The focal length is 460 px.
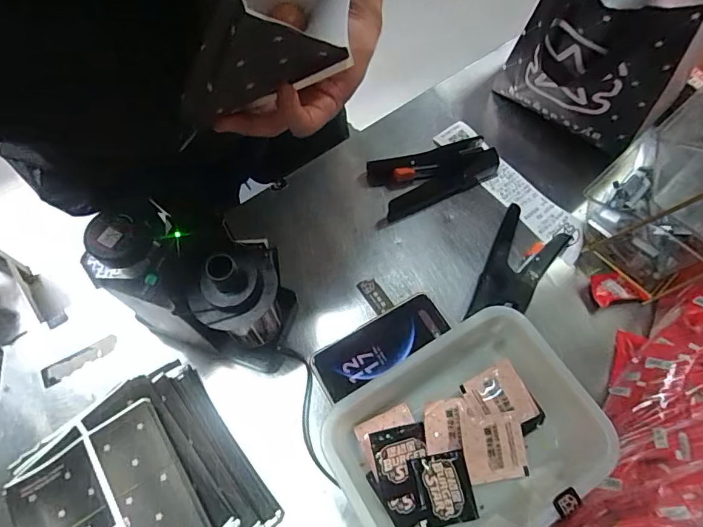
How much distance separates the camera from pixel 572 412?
0.474 meters

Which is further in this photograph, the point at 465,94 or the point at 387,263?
the point at 465,94

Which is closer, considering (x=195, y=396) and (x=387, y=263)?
(x=195, y=396)

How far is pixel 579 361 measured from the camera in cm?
56.8

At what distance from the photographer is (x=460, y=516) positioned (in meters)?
0.461

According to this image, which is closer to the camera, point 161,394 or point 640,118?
point 161,394

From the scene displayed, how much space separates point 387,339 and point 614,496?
253 millimetres

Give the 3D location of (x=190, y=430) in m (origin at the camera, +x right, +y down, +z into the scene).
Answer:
(-0.162, 0.167, 0.477)

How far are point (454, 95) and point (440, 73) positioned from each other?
1816 mm

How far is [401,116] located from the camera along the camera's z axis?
67.9cm

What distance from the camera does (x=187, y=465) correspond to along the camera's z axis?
45.8cm

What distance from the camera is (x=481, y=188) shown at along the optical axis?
2.061 ft

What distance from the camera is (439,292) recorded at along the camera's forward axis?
565 mm

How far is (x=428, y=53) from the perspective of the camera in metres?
2.326

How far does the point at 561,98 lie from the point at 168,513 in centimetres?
63.9

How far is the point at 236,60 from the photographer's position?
0.982 feet

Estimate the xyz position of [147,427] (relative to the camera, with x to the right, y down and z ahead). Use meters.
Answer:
(-0.199, 0.158, 0.462)

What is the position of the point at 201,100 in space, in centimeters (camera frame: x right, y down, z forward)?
(-11.1, -12.1, 33.8)

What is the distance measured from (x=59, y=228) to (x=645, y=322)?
1.490 meters

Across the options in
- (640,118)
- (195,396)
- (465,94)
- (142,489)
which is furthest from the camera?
(465,94)

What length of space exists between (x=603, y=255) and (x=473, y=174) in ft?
0.626

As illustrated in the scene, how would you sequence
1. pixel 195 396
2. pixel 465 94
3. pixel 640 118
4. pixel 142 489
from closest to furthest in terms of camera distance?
pixel 142 489, pixel 195 396, pixel 640 118, pixel 465 94

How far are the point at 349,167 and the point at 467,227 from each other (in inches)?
7.17
